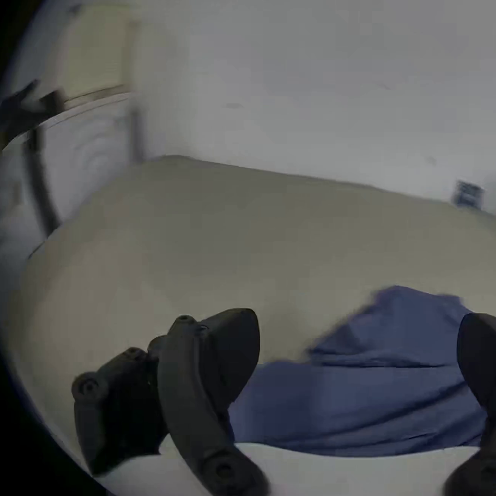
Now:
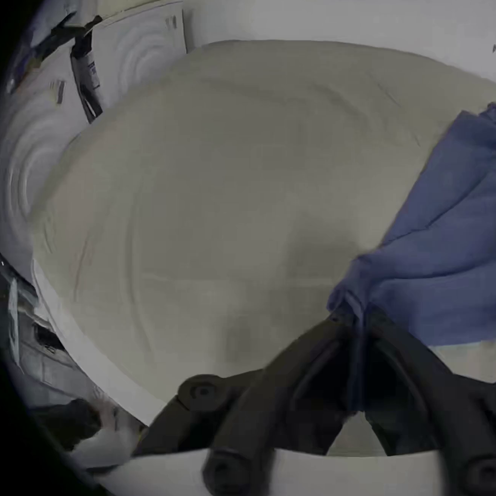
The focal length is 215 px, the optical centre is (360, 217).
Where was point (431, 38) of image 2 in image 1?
[367, 164]
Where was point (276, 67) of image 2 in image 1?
[189, 252]
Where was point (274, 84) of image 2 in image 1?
[180, 297]
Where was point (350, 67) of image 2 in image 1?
[260, 252]
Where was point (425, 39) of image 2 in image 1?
[361, 166]
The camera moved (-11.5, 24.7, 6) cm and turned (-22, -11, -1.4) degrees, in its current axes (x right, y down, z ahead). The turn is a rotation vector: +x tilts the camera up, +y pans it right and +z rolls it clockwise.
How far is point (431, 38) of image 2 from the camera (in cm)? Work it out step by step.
Same point in image 1: (367, 164)
Lens distortion: too large to triangulate
Depth ~ 74.1 cm
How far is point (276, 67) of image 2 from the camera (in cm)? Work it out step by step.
Same point in image 1: (189, 252)
Lens distortion: too large to triangulate
Depth ~ 38.3 cm
